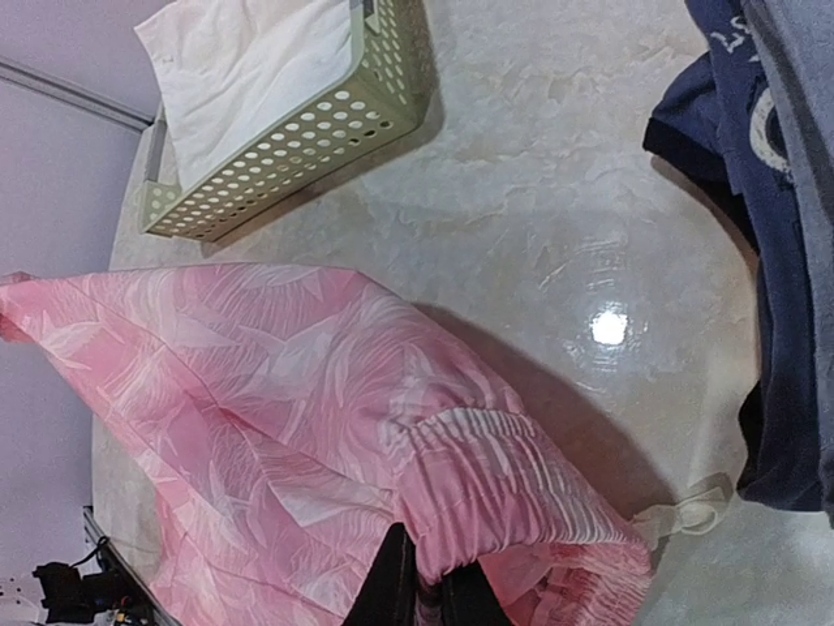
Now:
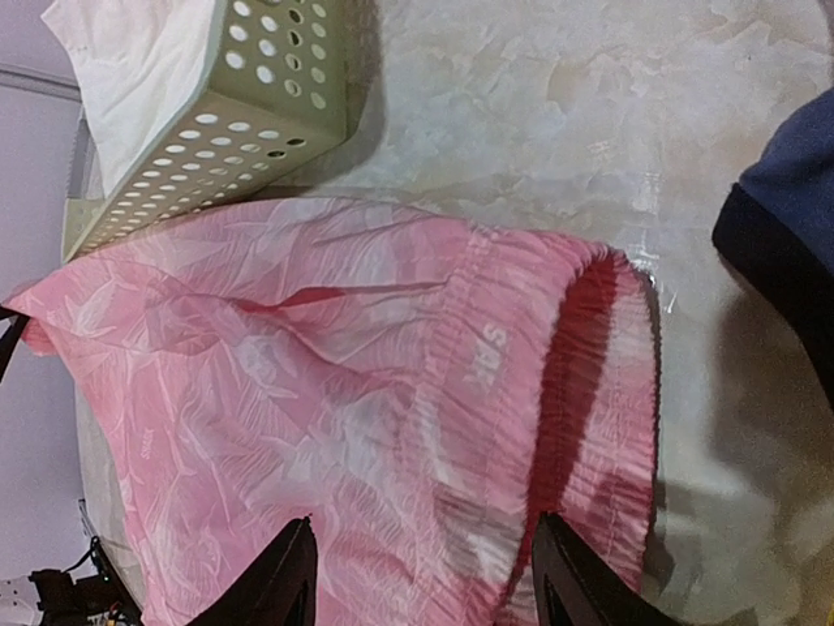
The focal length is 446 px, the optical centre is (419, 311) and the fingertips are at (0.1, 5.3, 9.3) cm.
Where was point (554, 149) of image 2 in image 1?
[554, 123]
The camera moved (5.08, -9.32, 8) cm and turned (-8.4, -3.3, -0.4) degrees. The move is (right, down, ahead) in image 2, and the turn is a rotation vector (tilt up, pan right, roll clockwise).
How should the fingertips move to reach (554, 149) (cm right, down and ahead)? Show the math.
In image 1: (554, 123)
Lens distortion: too large to triangulate
Estimated depth ~ 14.5 cm
Right of the camera ~ 4.8 cm
Down from the camera ~ -5.7 cm
From the fingertips = (right, down, depth) - fingertips = (4.8, -5.7, 14.5) - (0.1, 5.3, 9.3) = (4.7, -11.0, 5.2) cm
Between the fingers? no
